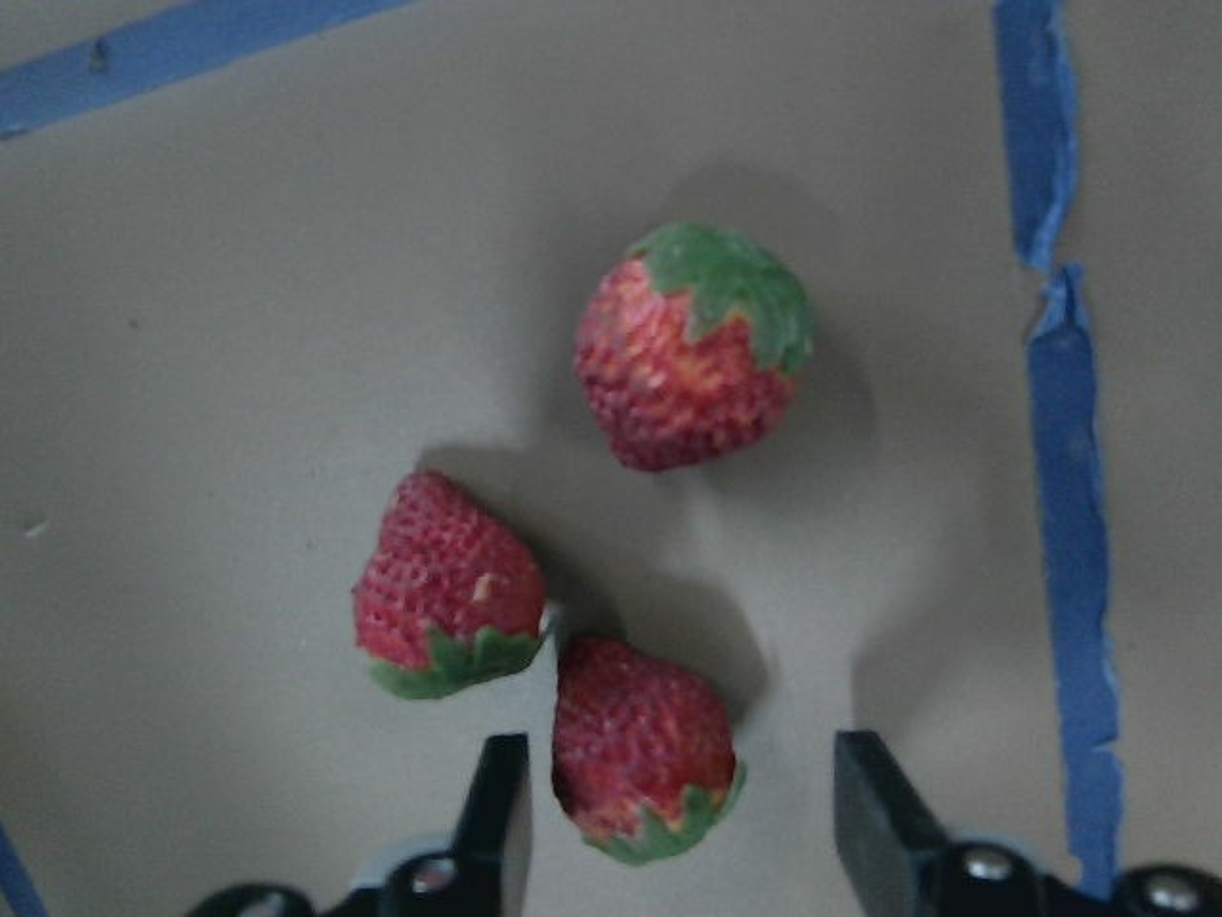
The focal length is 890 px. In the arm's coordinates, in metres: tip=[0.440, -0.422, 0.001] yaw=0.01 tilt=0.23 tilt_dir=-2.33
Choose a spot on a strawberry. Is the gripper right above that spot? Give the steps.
Strawberry: at (694, 333)
Going straight down, the gripper lands at: (680, 781)
Offset right in the picture ≈ 0.004 m
Offset up in the picture ≈ 0.084 m
Picture right, in the arm's axes = (cos(yaw), sin(yaw)) = (cos(0.01), sin(0.01)) = (1.000, 0.010)
Picture up, in the arm's axes = (-sin(yaw), cos(yaw)) = (-0.010, 1.000)
Move = offset right × picture right + offset up × picture up = 0.004 × (1.000, 0.010) + 0.084 × (-0.010, 1.000) = (0.003, 0.084) m
Goal = tip + move = (0.440, -0.422) + (0.003, 0.084) = (0.443, -0.338) m
Distance to move = √(0.003² + 0.084²) = 0.084 m
Lined up (within 0.02 m)? 0.084 ≥ 0.02, so no
